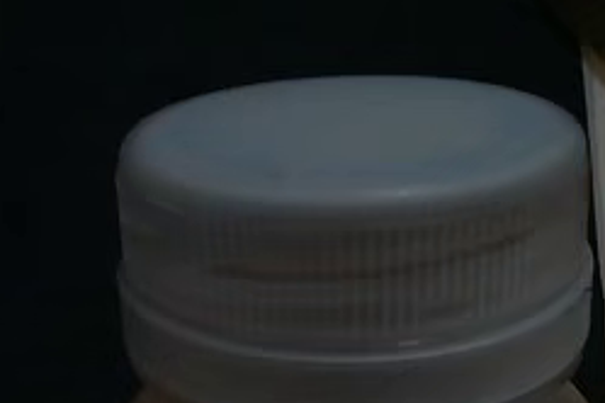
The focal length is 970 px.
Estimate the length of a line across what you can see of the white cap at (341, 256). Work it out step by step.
Real span: about 3.3 cm
Edges: (123, 266), (587, 245)
Span in pixels = sqrt((587 - 123)^2 + (266 - 245)^2) = 464 px
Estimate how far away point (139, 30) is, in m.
0.380
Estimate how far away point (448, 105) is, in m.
0.075
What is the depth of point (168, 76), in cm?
37.8
